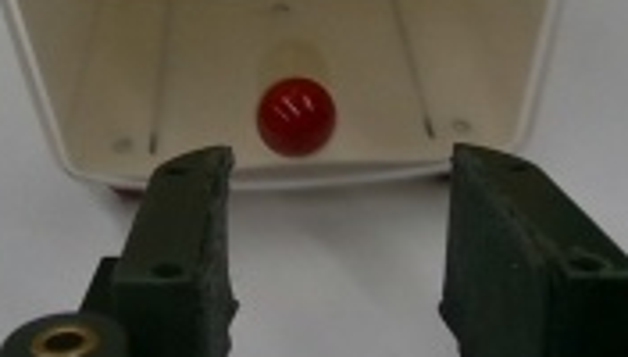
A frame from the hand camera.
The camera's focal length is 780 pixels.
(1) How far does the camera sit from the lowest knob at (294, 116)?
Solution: 16.7 centimeters
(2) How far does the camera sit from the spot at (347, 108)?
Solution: 20.4 centimeters
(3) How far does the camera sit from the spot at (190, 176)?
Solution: 9.9 centimeters
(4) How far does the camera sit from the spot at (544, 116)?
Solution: 25.3 centimeters
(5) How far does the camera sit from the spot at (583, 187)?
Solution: 23.2 centimeters
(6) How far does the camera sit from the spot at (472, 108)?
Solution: 21.2 centimeters
